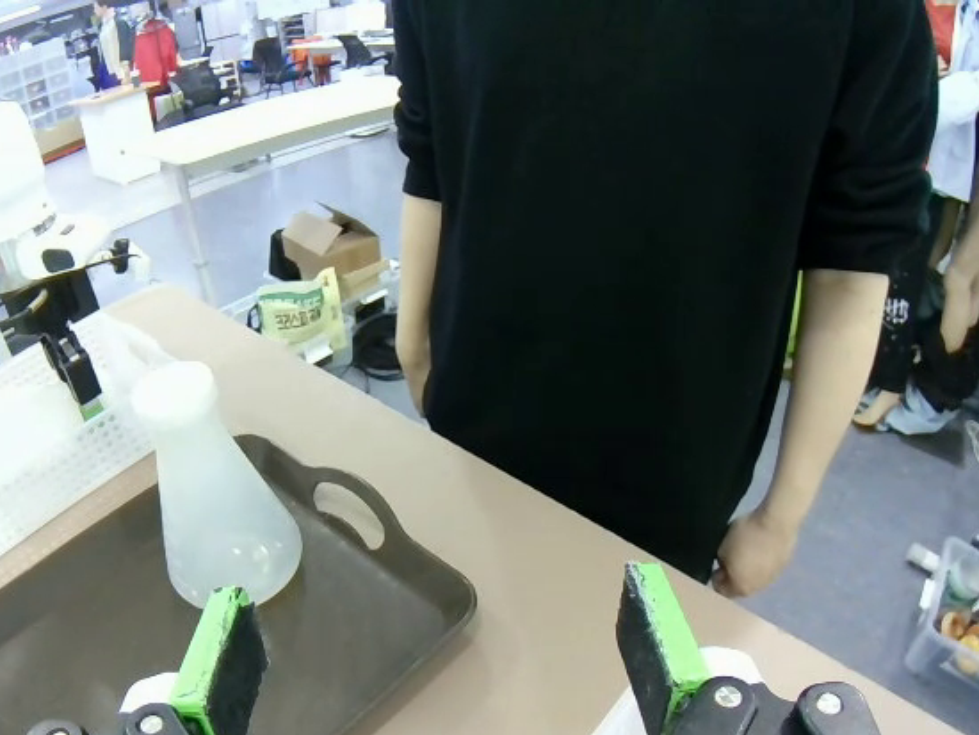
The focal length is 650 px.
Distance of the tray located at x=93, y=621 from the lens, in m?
0.439m or so.
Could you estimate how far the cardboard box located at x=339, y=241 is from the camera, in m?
Its depth is about 2.238m.
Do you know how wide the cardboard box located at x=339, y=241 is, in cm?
Maybe 32.5cm.
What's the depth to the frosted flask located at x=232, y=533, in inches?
16.3in, roughly.
